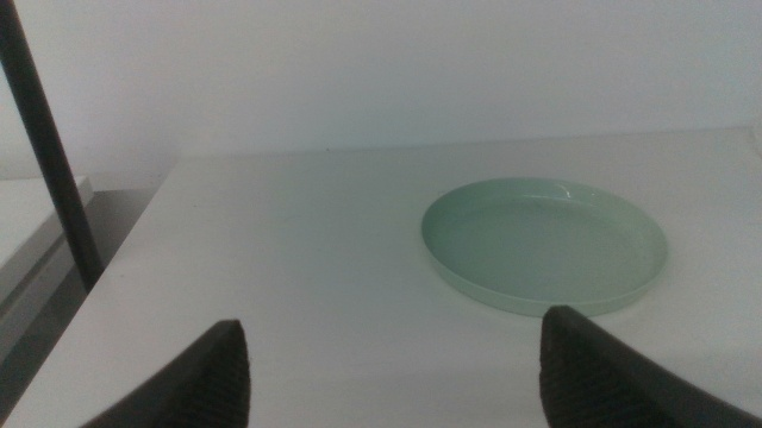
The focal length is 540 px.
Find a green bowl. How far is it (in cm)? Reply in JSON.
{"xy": [544, 241], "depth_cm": 43.8}
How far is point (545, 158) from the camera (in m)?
0.59
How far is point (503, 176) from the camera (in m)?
0.55
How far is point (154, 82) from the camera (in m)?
0.58
